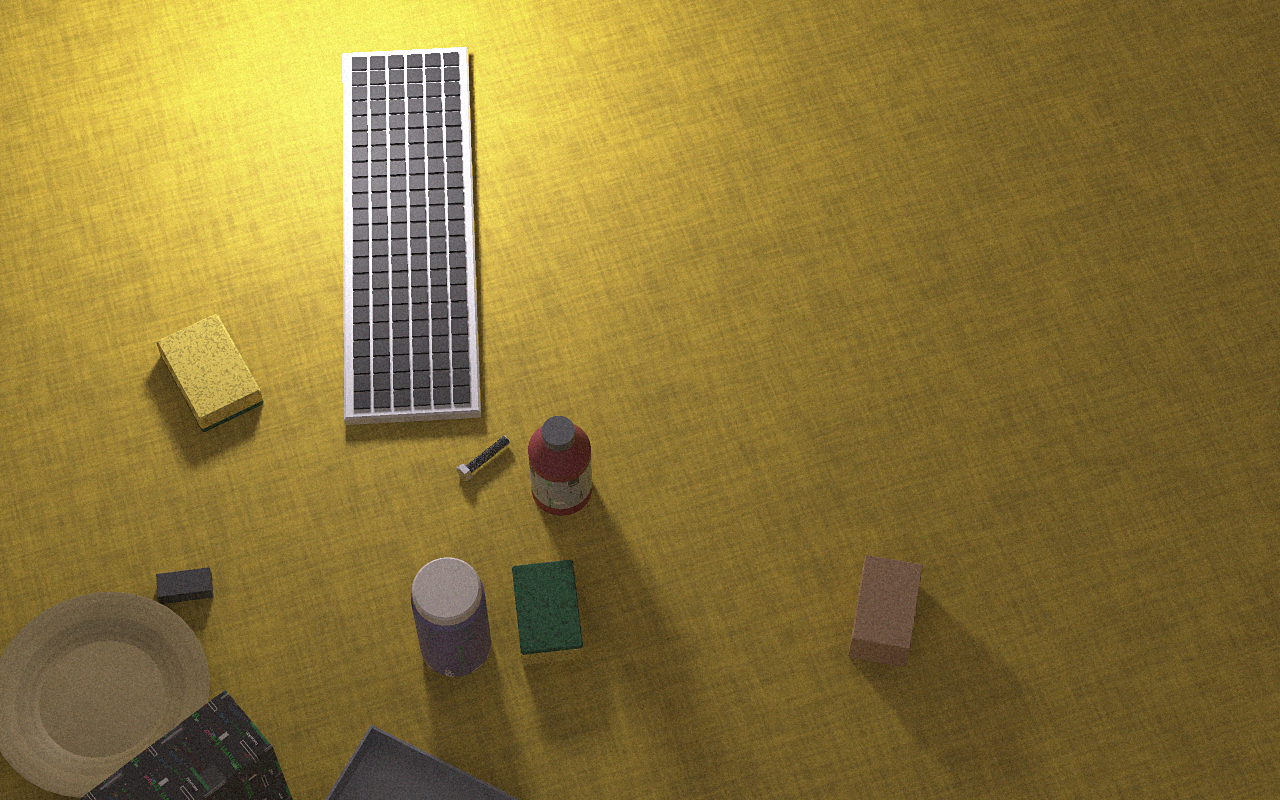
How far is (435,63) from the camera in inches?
96.96

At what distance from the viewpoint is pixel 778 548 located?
2.215 m

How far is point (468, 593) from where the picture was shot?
2052 mm

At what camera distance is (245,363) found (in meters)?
2.282

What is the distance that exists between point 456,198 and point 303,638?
48.5cm

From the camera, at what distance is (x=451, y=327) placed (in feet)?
7.580

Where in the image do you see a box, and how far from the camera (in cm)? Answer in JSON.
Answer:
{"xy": [885, 611], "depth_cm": 213.7}

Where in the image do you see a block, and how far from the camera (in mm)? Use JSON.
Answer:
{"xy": [184, 585], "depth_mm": 2179}

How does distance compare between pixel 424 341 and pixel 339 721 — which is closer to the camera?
pixel 339 721

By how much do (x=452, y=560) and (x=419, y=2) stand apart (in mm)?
726

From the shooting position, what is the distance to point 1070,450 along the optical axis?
226.5 cm

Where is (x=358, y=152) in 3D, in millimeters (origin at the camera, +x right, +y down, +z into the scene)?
(-285, -250, 2409)

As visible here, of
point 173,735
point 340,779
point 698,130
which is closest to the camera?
point 173,735

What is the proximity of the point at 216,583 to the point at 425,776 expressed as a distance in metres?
0.276

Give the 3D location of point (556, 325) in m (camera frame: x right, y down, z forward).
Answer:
(-0.082, -0.073, 2.331)

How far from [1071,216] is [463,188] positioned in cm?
61.2

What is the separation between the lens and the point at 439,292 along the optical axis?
232.9cm

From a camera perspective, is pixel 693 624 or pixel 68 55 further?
pixel 68 55

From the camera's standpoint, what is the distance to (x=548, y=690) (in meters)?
2.147
